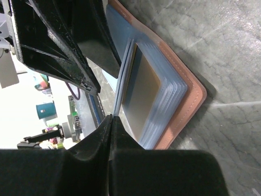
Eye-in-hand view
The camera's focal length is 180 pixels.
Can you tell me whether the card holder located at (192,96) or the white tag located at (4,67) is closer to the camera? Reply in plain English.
Should be the card holder.
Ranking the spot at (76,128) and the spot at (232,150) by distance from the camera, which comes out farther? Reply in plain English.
The spot at (76,128).
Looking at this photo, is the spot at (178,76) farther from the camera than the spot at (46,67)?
no
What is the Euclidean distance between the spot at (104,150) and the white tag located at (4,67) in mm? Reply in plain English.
It comes to 1143 mm.
